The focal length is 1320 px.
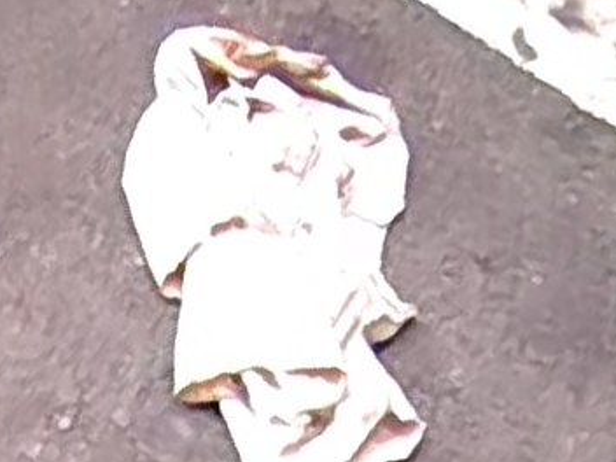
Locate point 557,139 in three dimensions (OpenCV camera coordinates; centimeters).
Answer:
(15.5, -5.7, 83.8)

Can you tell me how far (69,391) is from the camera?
67.1cm

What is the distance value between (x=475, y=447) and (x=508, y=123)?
0.262 meters

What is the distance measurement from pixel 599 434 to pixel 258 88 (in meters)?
0.289

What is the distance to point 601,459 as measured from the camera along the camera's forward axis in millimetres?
668

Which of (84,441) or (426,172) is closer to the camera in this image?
(84,441)

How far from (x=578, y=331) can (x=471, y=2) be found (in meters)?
0.314

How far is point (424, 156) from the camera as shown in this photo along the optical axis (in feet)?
2.690

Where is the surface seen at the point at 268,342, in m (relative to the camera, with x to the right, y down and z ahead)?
(-0.020, 0.056, 0.665)

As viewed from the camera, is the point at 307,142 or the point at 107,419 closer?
the point at 107,419

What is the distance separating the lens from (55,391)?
26.45 inches

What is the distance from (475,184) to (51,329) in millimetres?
276

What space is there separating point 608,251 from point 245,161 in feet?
0.701

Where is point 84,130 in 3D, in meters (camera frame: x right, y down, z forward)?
(-0.142, -0.064, 0.829)

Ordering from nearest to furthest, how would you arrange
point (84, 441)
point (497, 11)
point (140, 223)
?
point (84, 441) → point (140, 223) → point (497, 11)

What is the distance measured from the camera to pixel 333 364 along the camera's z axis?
0.654 metres

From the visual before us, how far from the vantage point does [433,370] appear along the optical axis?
0.696 m

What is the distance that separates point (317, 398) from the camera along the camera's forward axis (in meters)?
0.645

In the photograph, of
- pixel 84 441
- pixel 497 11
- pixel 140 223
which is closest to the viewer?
pixel 84 441

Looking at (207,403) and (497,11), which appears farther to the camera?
(497,11)

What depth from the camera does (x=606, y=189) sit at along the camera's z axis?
2.652 ft

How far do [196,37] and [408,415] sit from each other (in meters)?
0.277

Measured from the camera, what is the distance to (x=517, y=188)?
2.641 ft
